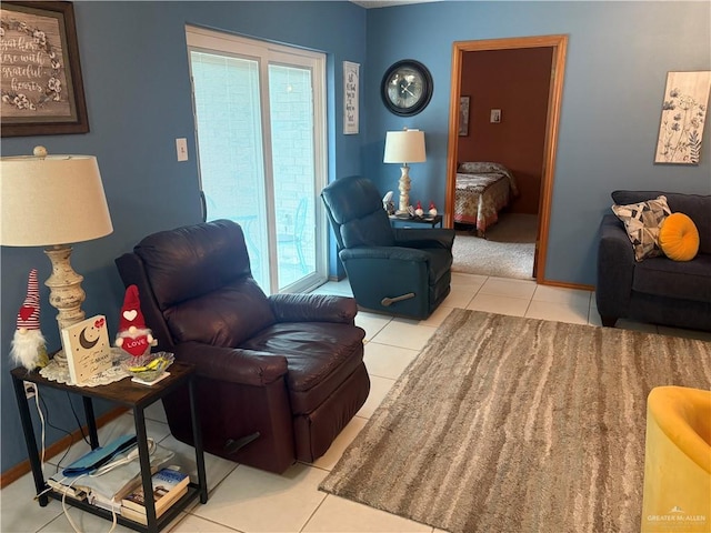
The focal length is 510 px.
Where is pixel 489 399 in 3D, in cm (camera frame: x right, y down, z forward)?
(72, 72, 278)

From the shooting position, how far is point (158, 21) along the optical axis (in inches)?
101

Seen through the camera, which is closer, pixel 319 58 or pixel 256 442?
pixel 256 442

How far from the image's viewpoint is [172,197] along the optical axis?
110 inches

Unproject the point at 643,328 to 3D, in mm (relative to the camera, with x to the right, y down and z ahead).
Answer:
(2099, 449, 3744)

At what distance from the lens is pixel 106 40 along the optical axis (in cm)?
232

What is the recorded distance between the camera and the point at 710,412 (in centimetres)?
150

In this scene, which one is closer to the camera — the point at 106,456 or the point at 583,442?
the point at 106,456

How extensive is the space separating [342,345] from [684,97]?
3374 millimetres

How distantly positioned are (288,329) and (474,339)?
151 cm

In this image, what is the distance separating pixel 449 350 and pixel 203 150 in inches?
78.3

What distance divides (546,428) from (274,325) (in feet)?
4.71

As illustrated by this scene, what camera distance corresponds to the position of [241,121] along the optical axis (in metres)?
3.42

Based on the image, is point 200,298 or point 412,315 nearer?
point 200,298

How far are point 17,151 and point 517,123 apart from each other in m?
6.84

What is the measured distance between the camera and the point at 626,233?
11.8 ft

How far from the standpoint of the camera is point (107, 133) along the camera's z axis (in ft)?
7.86

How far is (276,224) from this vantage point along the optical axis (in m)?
3.92

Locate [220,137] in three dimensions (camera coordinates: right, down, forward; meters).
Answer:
(-0.85, -0.82, 3.24)

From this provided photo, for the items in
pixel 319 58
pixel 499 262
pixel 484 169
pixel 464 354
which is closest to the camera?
pixel 464 354

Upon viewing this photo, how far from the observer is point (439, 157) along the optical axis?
4.87 m

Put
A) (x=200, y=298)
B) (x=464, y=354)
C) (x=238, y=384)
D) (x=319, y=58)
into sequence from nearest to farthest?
1. (x=238, y=384)
2. (x=200, y=298)
3. (x=464, y=354)
4. (x=319, y=58)

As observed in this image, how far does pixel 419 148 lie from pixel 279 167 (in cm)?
132
